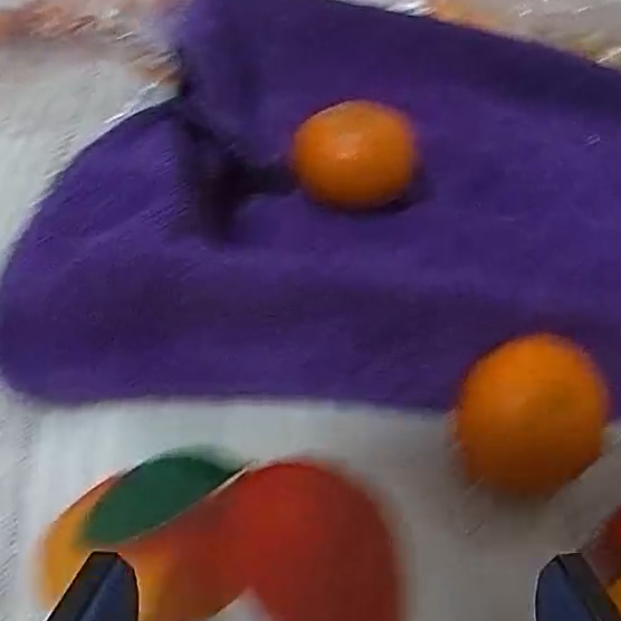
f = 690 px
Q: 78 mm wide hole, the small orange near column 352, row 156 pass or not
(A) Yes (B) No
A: (A) Yes
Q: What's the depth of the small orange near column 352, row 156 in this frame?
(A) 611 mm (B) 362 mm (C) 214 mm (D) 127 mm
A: (C) 214 mm
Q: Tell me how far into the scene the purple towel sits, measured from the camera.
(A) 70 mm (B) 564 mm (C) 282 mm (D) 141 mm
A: (C) 282 mm
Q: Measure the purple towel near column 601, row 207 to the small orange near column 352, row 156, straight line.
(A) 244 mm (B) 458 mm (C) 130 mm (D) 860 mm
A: (C) 130 mm
